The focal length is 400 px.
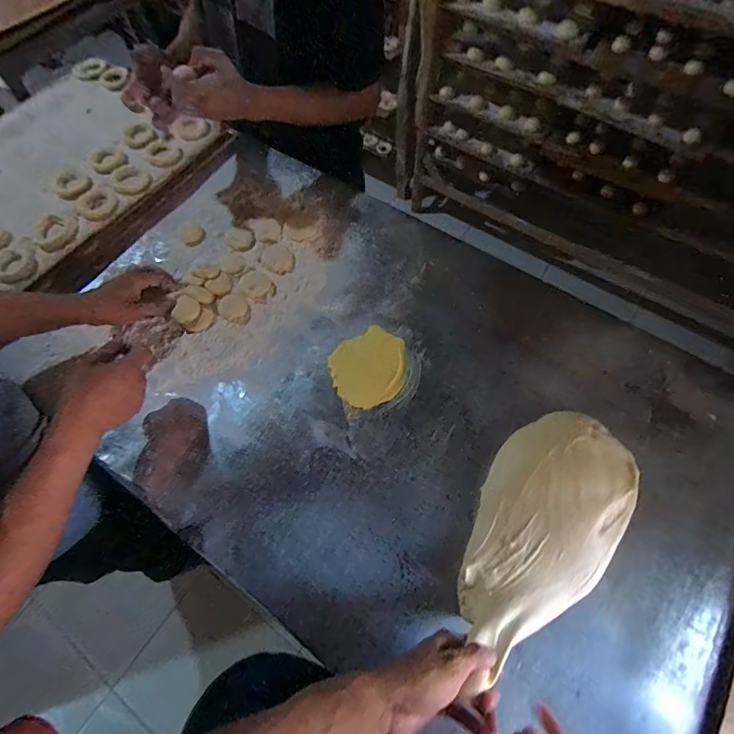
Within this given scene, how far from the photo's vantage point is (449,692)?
1.184ft

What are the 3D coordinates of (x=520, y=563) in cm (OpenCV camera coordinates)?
(17.8, 22.8, 46.5)

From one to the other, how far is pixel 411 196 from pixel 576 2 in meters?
0.86

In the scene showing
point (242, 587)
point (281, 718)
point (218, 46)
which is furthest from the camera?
point (218, 46)

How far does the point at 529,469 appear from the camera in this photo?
1.640 ft

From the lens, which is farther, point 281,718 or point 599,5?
point 599,5

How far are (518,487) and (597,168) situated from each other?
50.83 inches

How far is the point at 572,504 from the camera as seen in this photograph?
1.588ft

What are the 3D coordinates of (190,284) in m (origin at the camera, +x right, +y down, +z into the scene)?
(-0.292, -0.137, 0.664)

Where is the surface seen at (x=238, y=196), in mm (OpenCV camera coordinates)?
(-249, -331, 779)

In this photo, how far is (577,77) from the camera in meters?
1.20

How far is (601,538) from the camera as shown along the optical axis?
0.48m

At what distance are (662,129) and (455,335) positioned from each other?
1.08 meters

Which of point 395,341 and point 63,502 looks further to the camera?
point 395,341

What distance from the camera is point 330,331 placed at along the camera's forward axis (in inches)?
25.07

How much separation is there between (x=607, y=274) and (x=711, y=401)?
3.416ft

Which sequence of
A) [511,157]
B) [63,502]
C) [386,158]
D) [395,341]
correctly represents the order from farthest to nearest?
[386,158]
[511,157]
[395,341]
[63,502]

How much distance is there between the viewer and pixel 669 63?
1069 millimetres

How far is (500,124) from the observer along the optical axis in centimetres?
139.8

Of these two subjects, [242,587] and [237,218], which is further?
[237,218]

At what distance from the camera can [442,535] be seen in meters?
0.51

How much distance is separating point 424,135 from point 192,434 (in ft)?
5.03

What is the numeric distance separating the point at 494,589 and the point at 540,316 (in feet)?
1.33
